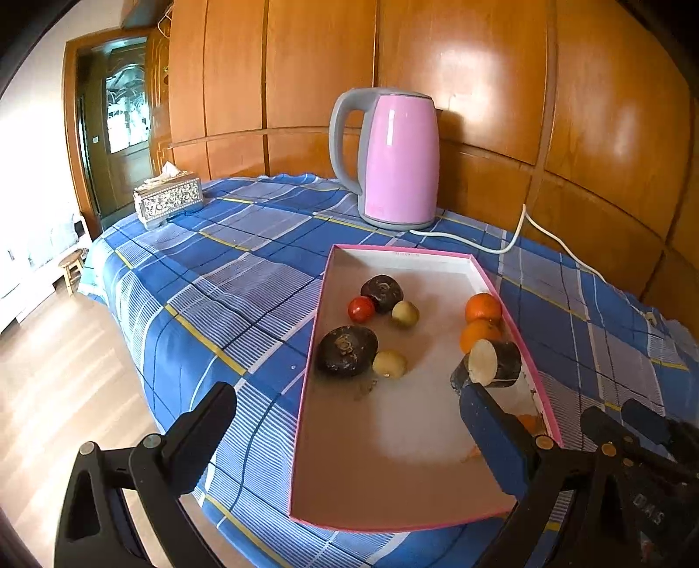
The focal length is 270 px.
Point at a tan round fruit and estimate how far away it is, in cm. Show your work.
Position in the image: (389, 363)
Edge pixels: (386, 377), (395, 350)
Apparent size = √((395 − 386)² + (377 − 350)²) = 28 px
Physical size ≈ 2.2 cm
Distance = focal length × physical size / apparent size = 270 × 2.2 / 28 = 21.2 cm
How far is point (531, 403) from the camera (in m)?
0.18
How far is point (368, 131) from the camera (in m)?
0.37
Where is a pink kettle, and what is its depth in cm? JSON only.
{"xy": [399, 139], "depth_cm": 35.4}
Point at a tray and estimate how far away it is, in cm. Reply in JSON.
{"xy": [382, 460], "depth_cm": 16.1}
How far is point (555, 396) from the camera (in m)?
0.19
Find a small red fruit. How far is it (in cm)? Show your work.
Position in the image: (360, 308)
Edge pixels: (349, 316), (372, 301)
Apparent size = √((372 − 349)² + (316 − 301)²) = 27 px
Physical size ≈ 2.6 cm
Distance = focal length × physical size / apparent size = 270 × 2.6 / 27 = 26.0 cm
